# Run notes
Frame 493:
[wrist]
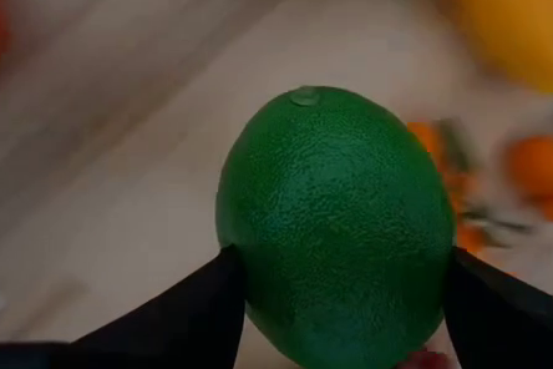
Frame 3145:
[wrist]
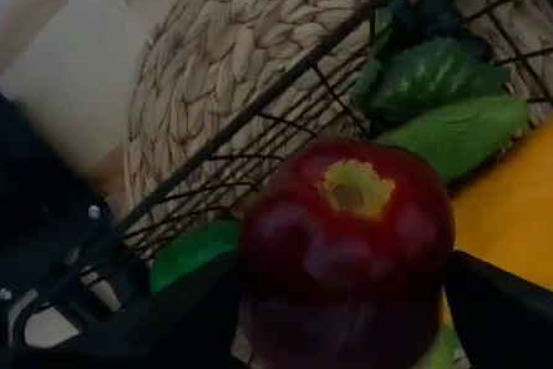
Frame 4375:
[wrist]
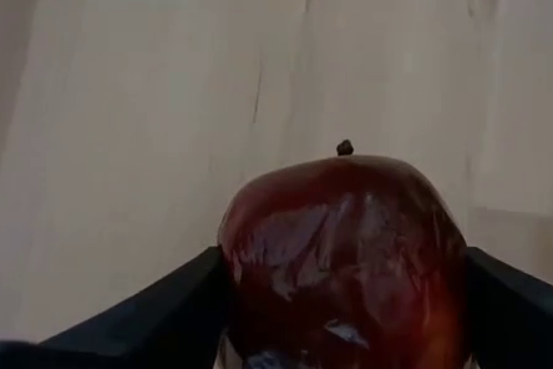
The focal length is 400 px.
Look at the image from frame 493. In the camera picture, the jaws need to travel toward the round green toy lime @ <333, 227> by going up.
